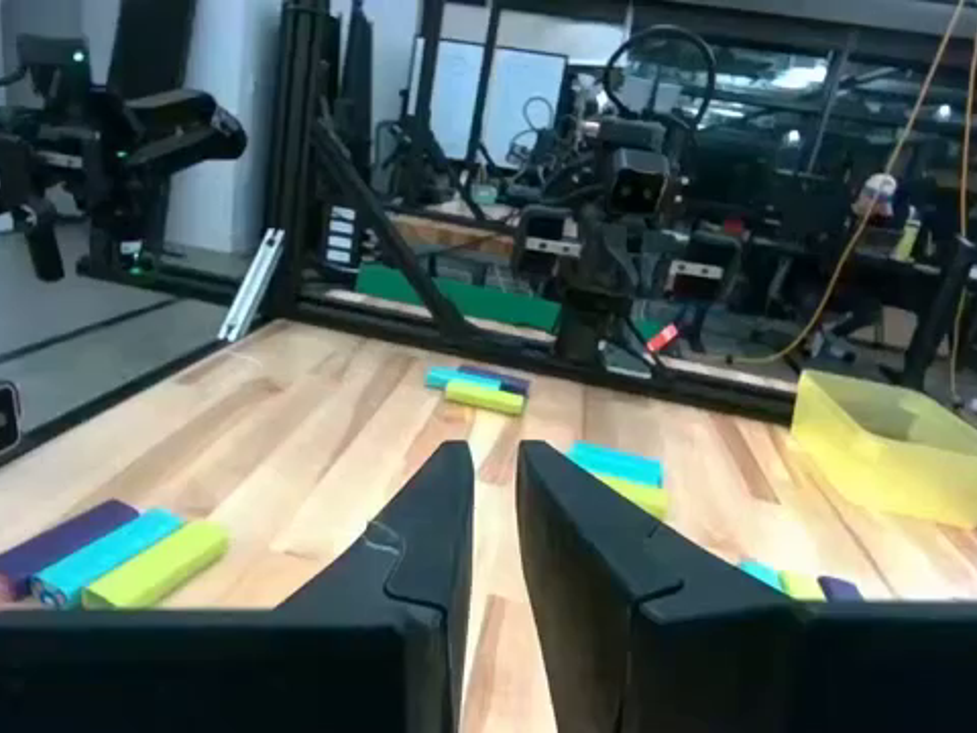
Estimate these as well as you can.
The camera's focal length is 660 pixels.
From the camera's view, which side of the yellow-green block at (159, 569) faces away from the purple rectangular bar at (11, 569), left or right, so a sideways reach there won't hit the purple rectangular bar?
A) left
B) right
B)
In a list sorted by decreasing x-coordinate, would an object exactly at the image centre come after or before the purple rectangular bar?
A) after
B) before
B)
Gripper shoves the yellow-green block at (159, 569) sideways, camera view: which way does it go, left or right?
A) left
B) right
A)
